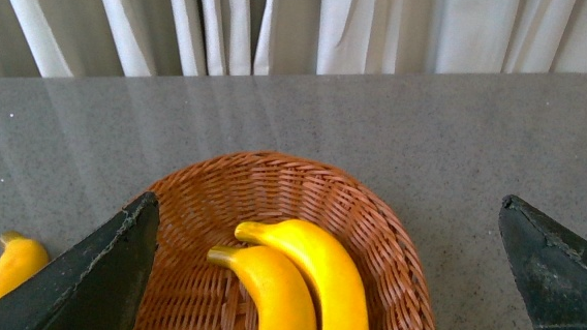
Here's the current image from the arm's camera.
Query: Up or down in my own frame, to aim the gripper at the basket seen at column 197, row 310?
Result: down
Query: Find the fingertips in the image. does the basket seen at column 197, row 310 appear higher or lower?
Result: lower
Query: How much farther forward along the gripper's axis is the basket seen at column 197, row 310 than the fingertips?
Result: 122 millimetres
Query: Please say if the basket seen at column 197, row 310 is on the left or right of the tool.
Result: left
